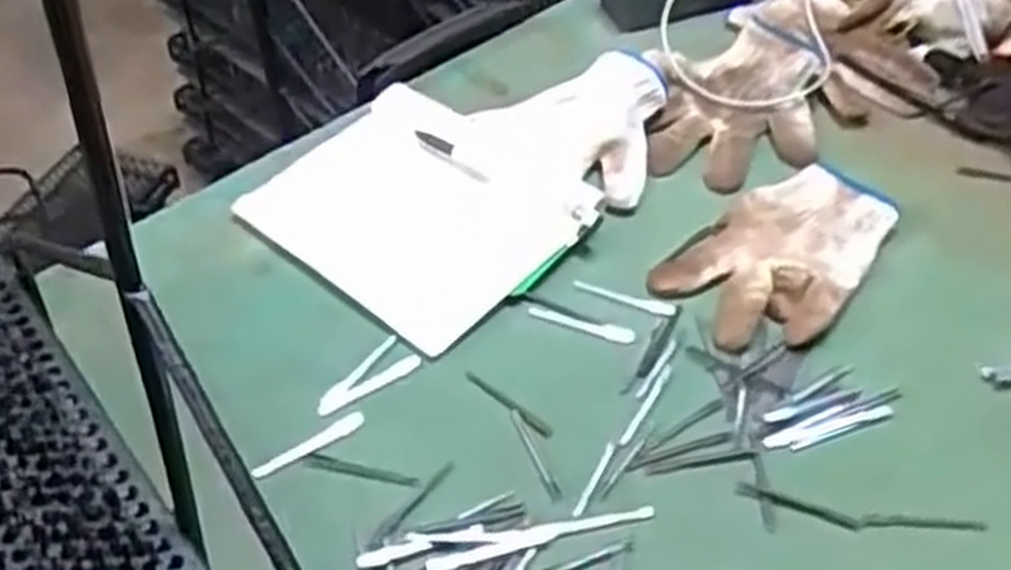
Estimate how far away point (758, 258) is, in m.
0.698
